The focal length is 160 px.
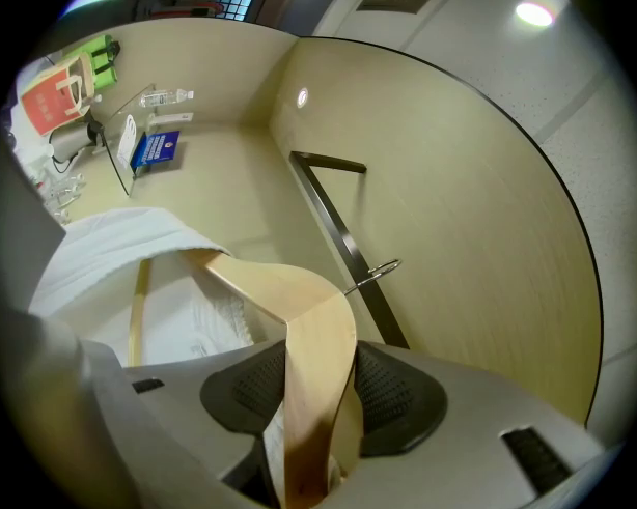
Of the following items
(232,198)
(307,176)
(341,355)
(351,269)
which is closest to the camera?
(341,355)

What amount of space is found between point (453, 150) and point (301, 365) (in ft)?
1.233

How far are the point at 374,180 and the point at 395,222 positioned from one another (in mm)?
119

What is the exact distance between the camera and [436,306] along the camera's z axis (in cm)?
28.5

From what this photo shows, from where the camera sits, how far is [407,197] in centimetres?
29.9

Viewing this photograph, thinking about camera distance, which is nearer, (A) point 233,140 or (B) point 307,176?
(B) point 307,176

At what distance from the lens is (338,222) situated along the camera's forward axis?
21.9cm

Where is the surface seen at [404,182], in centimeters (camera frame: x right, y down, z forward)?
(18.4, -15.6, 29.6)

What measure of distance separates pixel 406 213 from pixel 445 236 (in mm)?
98

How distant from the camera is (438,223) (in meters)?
0.257

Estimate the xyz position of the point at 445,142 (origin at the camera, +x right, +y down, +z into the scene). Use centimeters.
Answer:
(23.1, -20.8, 20.2)

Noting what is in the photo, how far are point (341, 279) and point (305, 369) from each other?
0.447m

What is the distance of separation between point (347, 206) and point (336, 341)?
416mm

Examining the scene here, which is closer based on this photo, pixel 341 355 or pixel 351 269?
pixel 341 355

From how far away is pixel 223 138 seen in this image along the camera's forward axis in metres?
0.618

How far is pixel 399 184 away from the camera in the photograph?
30.5 cm

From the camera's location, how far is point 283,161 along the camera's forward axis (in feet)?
2.312

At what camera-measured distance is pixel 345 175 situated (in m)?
0.428

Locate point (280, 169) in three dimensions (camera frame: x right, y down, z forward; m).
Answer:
(-0.176, -0.392, 0.665)

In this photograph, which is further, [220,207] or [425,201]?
[220,207]

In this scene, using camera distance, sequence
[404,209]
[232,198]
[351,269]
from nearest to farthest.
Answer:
[351,269]
[404,209]
[232,198]

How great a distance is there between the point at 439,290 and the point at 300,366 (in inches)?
12.93

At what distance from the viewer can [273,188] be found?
0.593 metres
